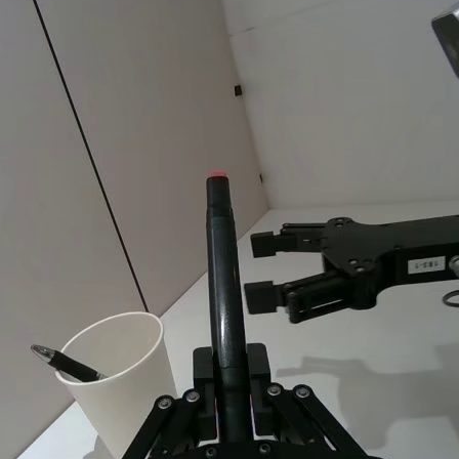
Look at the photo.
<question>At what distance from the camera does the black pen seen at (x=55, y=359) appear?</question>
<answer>30.2 cm.</answer>
